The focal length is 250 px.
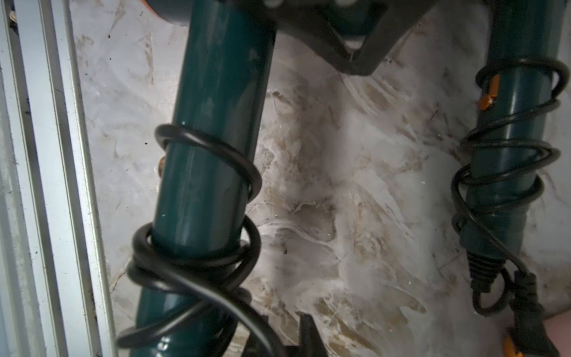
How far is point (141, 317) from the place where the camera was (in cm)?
8.5

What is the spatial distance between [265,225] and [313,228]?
39 millimetres

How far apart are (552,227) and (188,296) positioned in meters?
0.270

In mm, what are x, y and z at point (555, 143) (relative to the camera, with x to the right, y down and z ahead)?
(210, -25, 193)

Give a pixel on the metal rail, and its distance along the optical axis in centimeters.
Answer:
(41, 160), 20.1 centimeters

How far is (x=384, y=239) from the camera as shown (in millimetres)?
197

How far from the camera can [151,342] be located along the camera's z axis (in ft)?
0.266

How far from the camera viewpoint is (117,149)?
20.0 centimetres

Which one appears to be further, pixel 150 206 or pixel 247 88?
pixel 150 206

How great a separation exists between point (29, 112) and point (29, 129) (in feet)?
0.044

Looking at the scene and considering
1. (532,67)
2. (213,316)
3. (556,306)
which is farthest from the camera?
(556,306)

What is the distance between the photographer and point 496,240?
15.7cm

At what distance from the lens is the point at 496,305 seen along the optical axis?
0.162m

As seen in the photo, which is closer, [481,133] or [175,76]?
[481,133]

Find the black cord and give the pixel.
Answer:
(204, 263)

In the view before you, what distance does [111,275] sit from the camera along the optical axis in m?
0.202

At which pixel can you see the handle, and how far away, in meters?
[212,122], 0.089 meters

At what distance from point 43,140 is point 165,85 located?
110 mm

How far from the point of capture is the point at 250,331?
0.073 meters

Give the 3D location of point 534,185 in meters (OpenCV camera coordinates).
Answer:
(0.160, 0.004, 0.159)
